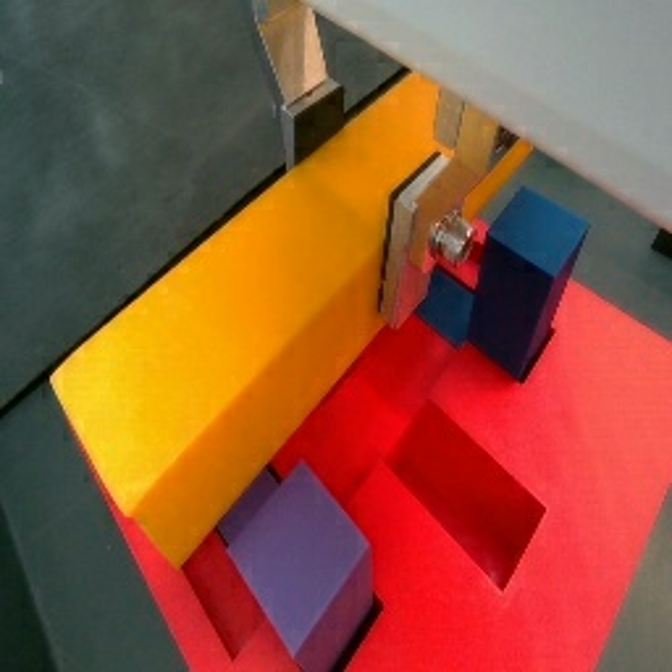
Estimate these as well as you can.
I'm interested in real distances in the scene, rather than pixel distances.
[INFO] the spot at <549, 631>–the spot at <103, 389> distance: 16.2 centimetres
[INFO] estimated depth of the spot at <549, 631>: 15.0 centimetres
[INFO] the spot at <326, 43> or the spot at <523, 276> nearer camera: the spot at <523, 276>
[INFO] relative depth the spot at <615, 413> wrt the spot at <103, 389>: 8.9 centimetres
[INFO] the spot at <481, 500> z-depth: 20.2 centimetres
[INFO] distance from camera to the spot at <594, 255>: 30.3 centimetres
